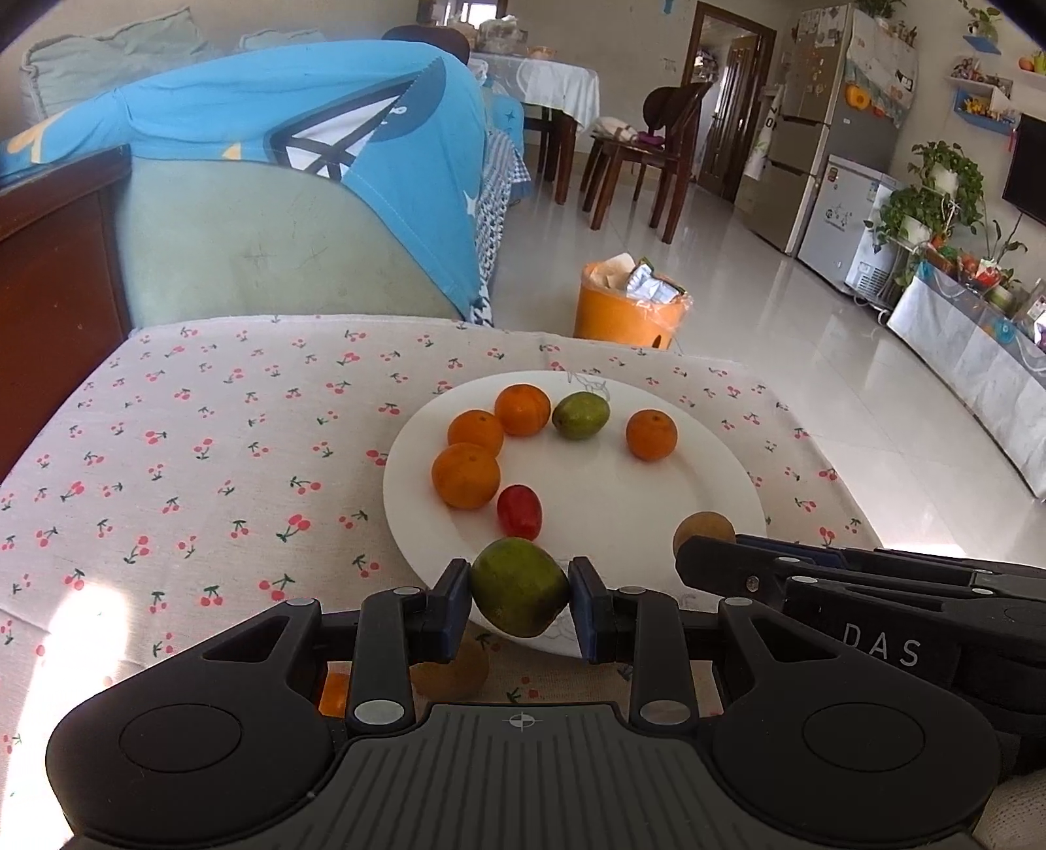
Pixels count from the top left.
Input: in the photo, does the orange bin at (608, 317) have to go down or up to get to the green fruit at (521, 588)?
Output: Down
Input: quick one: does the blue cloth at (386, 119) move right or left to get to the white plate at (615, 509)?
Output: Right
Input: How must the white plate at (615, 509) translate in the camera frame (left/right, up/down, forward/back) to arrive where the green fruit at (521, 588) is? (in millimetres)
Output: Left by 49 mm, down by 8 mm, back by 122 mm
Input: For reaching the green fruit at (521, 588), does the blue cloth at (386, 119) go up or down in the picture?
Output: Down
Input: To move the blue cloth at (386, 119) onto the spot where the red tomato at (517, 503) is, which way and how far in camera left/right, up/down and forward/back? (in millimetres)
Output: Right by 91 mm, down by 252 mm, back by 41 mm
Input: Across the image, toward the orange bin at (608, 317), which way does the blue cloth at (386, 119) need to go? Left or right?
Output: Right
